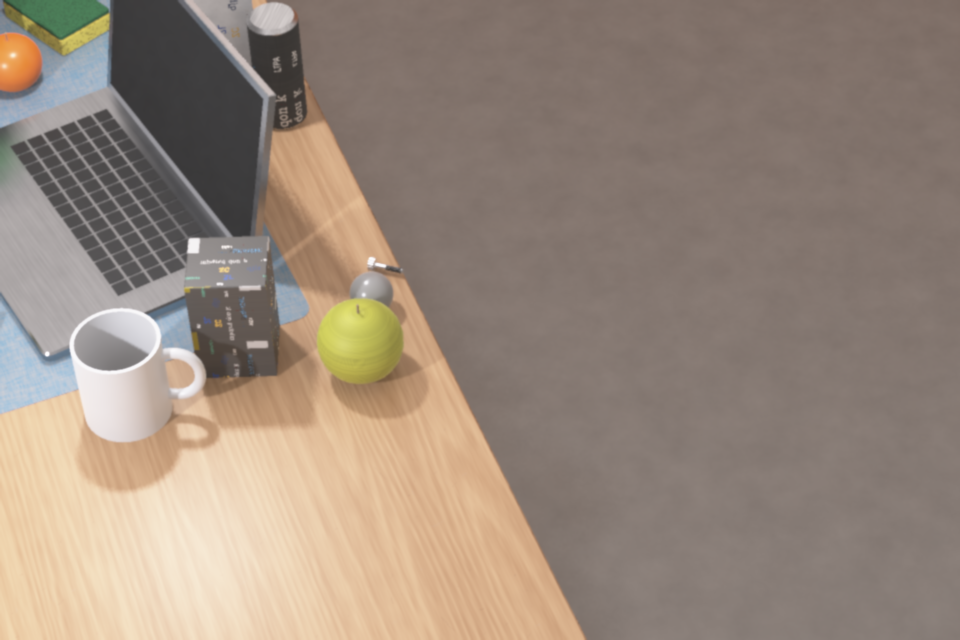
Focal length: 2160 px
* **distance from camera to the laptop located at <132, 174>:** 2.23 meters.
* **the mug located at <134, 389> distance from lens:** 1.94 meters.
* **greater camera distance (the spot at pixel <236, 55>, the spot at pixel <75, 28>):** The spot at pixel <75, 28>.
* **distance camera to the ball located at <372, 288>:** 2.07 meters.
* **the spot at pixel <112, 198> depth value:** 2.20 meters.
